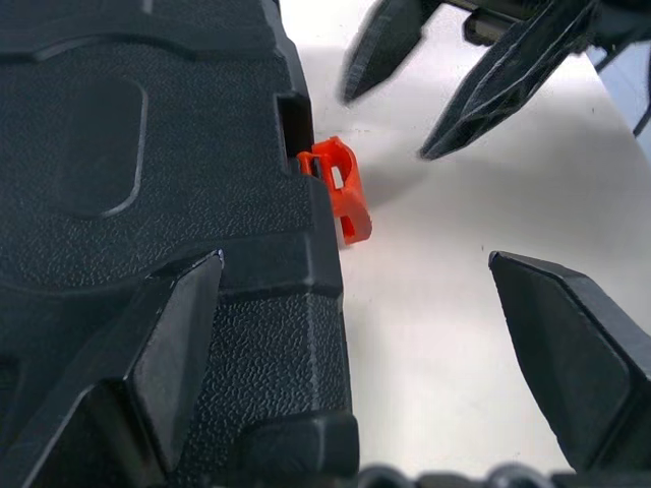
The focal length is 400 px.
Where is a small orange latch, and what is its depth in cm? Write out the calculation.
Location: (329, 155)
Opposite edges: (316, 144), (370, 233)
Span in the image = sqrt((370 - 316)^2 + (233 - 144)^2) = 104 px
Physical span ≈ 4.0 cm
Distance from the camera = focal length * physical span / span in the image = 400 * 4.0 / 104 = 15.4 cm
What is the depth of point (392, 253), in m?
0.170
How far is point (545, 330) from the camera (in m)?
0.079
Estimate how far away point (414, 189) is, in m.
0.189
